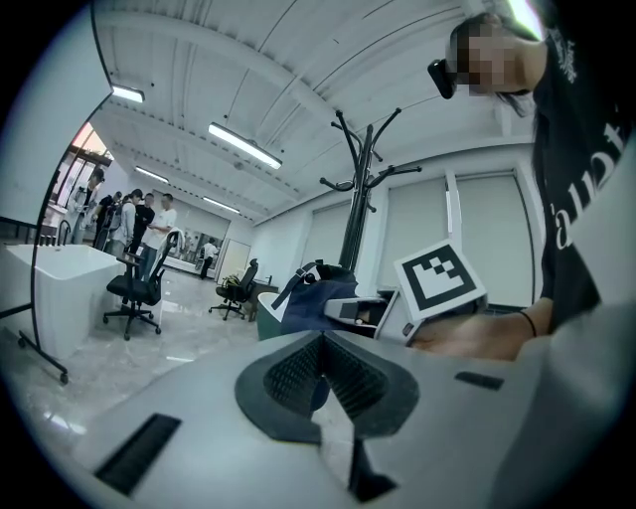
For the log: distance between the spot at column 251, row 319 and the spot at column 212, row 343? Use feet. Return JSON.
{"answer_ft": 3.8}

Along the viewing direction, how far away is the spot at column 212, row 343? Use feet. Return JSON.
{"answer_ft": 4.7}

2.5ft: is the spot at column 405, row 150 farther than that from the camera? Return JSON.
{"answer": true}

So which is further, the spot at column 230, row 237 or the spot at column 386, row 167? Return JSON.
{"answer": "spot at column 230, row 237"}

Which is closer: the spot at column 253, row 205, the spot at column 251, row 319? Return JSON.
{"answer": "spot at column 251, row 319"}

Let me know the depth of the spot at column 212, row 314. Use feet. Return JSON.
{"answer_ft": 7.2}

